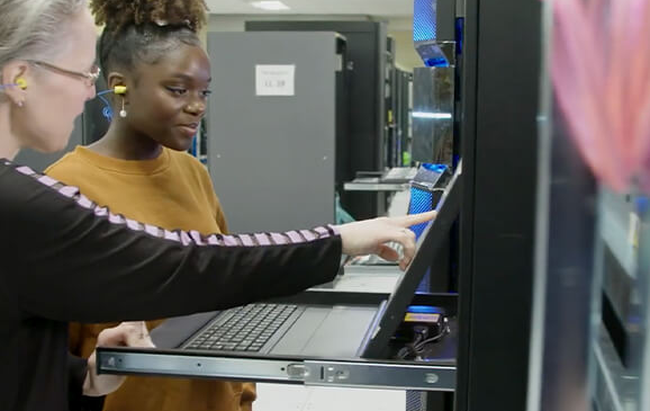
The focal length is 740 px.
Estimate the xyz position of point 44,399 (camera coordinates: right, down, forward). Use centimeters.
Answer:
(-35, 24, 93)

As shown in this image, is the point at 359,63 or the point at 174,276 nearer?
the point at 174,276

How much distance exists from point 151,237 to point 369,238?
268 millimetres

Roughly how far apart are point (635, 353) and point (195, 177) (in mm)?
1105

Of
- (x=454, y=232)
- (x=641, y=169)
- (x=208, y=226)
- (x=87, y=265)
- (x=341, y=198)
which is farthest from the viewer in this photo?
(x=341, y=198)

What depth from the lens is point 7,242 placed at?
838mm

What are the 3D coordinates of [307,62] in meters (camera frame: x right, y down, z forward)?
(-0.10, -0.83, 4.34)

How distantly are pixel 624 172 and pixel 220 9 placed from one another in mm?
14115

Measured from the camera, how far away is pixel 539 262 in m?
0.48

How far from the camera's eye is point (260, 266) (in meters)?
0.91

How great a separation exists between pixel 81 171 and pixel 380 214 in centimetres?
434

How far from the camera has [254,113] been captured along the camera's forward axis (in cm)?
441

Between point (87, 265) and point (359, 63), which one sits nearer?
point (87, 265)

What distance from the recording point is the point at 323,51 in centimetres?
430

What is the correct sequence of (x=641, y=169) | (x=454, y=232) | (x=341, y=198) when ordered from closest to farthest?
(x=641, y=169) → (x=454, y=232) → (x=341, y=198)

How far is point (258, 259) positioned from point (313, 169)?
3.51 metres

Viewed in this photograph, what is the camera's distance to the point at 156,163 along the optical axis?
4.41 feet

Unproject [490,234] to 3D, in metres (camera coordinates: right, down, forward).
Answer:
(0.14, 0.02, 0.62)

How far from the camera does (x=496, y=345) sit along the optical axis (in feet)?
2.07

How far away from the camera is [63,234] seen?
85 centimetres

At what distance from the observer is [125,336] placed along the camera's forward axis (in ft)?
3.34

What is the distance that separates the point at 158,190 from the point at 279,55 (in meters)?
3.16

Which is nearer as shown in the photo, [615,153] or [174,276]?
[615,153]
